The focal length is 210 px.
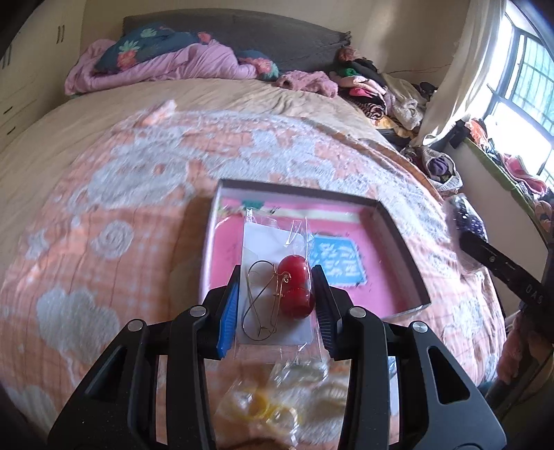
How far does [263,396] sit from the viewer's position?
158 mm

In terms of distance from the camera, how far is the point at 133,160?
361 millimetres

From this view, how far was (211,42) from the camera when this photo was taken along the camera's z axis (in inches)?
45.49

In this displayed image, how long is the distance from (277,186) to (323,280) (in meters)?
0.257

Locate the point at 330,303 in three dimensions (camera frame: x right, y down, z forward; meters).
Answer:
(0.023, 0.035, 0.083)

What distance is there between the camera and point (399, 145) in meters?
1.474

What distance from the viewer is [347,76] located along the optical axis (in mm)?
1333

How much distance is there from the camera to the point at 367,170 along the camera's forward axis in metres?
0.548

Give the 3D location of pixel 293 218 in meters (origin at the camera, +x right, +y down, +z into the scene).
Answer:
(0.028, -0.003, 0.341)

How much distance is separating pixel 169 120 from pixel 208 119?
0.400ft

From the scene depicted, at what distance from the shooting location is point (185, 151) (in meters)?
0.413

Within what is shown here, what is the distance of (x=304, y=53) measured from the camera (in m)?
1.441

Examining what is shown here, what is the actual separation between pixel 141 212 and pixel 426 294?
42.9 centimetres

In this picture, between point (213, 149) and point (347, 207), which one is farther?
point (213, 149)

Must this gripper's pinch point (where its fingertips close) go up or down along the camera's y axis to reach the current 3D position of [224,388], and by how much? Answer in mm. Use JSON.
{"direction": "down", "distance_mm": 130}

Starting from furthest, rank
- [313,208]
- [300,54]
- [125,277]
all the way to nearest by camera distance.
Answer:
[300,54] → [313,208] → [125,277]

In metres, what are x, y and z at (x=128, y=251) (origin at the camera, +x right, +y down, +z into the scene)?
(-0.196, 0.041, 0.231)

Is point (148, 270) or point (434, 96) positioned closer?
point (148, 270)

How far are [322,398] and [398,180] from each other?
604 millimetres

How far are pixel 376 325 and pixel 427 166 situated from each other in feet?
5.331

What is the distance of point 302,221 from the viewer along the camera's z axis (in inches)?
13.49

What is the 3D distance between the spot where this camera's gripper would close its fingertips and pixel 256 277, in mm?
28

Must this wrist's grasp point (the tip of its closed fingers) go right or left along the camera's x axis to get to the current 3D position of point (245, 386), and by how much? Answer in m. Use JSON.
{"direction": "left", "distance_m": 0.031}

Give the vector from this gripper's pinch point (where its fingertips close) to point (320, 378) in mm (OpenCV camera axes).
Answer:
(47, 131, 44)

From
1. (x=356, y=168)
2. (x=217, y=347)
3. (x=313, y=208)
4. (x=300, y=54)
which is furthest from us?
(x=300, y=54)

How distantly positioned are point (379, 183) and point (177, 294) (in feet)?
1.697
